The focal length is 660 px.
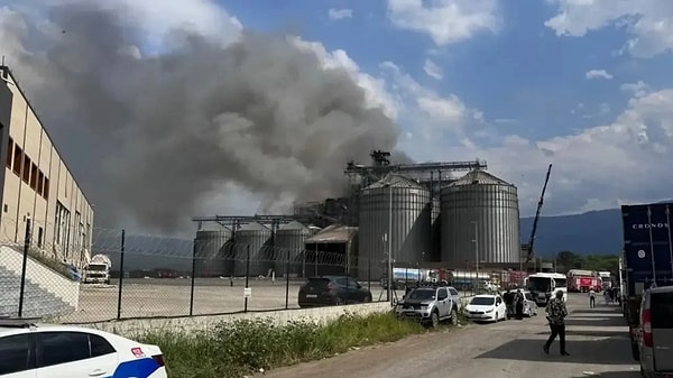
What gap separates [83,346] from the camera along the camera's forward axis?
6969 millimetres

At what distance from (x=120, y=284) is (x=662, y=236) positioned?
13.3 metres

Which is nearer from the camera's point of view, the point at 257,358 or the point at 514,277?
the point at 257,358

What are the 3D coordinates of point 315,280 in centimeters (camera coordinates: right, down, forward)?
(-82, 363, 2592)

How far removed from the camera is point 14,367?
6191 mm

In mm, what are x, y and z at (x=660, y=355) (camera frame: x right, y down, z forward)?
(4775, 2450, 9695)

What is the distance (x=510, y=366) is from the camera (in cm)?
1394

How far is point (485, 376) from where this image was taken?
1230 centimetres

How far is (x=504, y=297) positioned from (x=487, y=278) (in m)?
31.2

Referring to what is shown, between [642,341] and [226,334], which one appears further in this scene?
[226,334]

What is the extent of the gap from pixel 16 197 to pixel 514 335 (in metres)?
27.7

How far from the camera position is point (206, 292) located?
33656 millimetres

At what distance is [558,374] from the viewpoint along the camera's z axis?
41.4 feet

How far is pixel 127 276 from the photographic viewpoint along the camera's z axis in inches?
625

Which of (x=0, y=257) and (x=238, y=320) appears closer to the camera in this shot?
(x=238, y=320)

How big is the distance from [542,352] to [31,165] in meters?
34.1

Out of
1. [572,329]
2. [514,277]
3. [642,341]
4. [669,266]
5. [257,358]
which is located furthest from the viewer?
[514,277]

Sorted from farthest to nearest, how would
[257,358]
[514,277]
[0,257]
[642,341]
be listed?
[514,277] > [0,257] > [257,358] > [642,341]

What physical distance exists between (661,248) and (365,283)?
17.6 meters

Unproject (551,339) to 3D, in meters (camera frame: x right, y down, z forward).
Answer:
(5.40, 3.78, 16.52)

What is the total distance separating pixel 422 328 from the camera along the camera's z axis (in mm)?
25297

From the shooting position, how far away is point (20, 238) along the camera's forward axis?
111ft

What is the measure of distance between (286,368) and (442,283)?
108 feet
